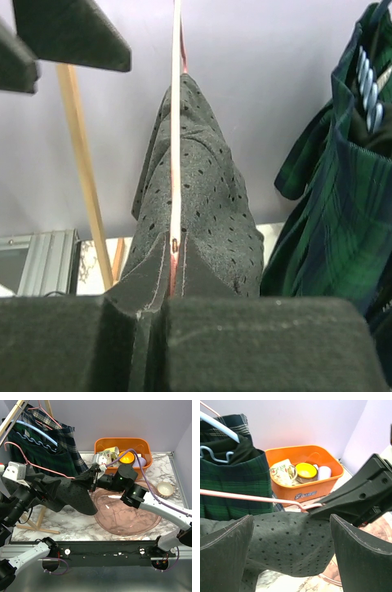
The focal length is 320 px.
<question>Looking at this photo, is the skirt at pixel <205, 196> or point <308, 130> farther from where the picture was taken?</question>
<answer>Point <308, 130> is further away.</answer>
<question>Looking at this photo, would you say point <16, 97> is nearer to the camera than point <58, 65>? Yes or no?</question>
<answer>no</answer>
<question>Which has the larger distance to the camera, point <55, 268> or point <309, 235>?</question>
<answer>Looks like point <55, 268>.</answer>
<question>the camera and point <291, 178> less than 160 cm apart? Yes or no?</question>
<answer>yes</answer>
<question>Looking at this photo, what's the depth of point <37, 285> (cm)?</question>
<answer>The camera is 61.2 cm from point <37, 285>.</answer>
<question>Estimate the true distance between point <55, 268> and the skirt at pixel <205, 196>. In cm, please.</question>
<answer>Straight line: 52.6 cm.</answer>
